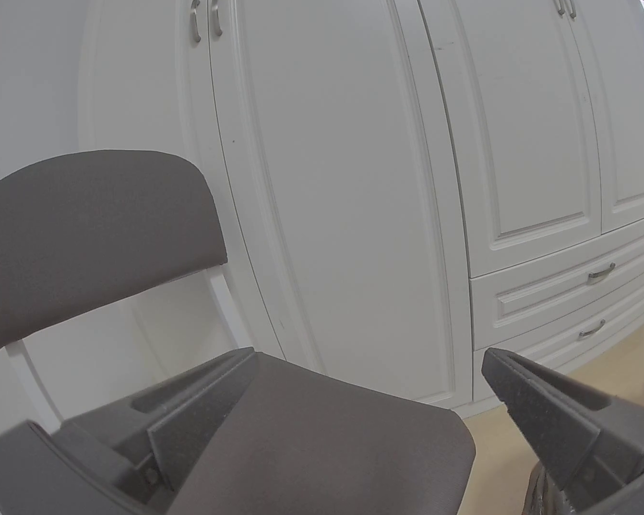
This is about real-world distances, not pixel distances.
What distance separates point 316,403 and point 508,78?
2.038 ft

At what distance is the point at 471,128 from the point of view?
350 millimetres

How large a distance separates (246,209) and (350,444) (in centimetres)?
38.0

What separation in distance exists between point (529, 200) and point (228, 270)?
60.4 cm

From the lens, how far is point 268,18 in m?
0.331

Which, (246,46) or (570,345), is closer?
(246,46)

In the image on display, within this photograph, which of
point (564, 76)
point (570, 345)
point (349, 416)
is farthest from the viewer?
point (570, 345)

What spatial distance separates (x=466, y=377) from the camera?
0.501 meters

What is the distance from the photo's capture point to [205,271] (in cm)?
41.1

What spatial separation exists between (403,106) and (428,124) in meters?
0.054

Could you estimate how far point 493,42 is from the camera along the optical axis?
29.0 centimetres

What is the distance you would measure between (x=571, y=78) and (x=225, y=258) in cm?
79.7

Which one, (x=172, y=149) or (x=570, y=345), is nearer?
(x=172, y=149)

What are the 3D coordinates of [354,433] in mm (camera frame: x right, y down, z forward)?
(26, 178, 223)

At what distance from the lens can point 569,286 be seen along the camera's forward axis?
16.12 inches

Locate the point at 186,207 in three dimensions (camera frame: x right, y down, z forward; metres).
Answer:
(-0.213, -0.073, 0.365)

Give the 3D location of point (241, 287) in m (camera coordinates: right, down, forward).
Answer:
(-0.157, 0.059, 0.481)

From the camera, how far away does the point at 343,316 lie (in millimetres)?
478

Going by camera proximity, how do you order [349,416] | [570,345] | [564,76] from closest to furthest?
[349,416], [564,76], [570,345]

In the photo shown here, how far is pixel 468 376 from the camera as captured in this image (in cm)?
50.1

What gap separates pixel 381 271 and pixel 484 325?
0.270 meters

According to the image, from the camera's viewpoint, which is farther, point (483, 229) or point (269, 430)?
point (483, 229)

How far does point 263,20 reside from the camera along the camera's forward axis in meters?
0.333
